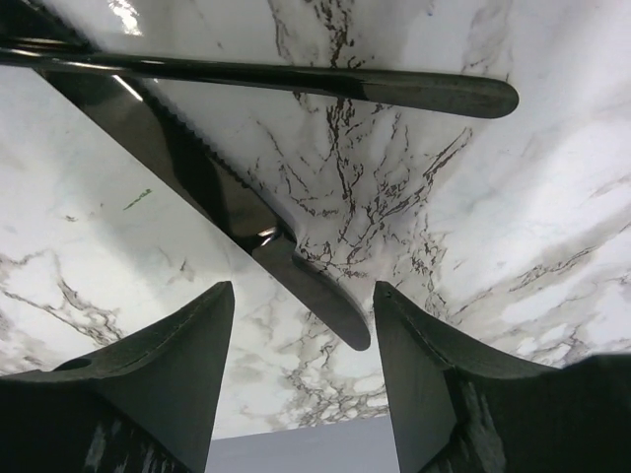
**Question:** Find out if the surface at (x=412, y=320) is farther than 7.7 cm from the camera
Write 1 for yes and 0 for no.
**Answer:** 1

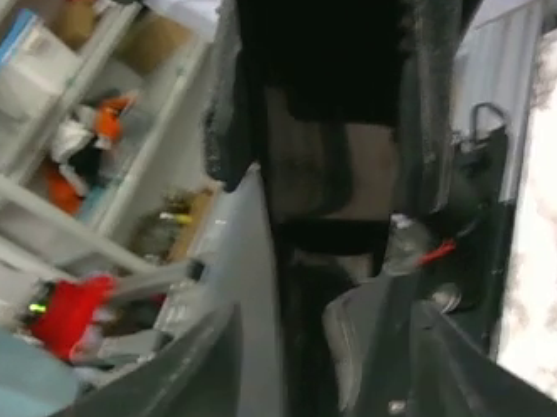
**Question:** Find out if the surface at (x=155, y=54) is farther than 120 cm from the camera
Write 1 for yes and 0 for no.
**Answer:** 1

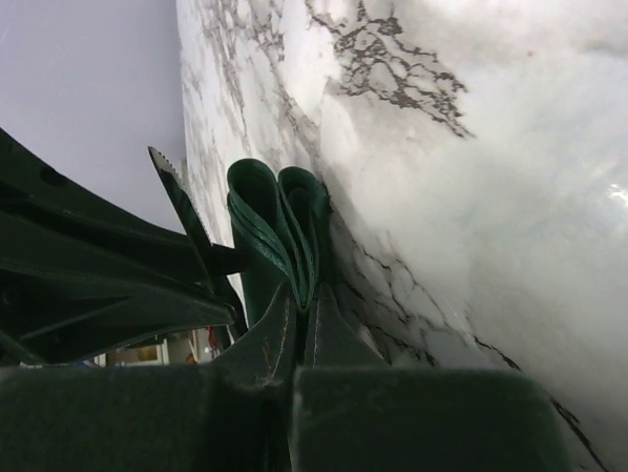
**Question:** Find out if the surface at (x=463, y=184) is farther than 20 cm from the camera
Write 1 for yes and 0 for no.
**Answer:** 0

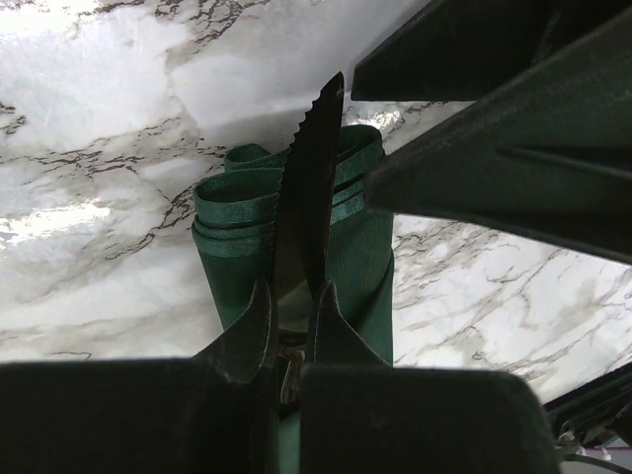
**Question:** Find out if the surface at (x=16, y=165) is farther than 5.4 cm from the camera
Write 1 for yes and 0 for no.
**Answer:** 1

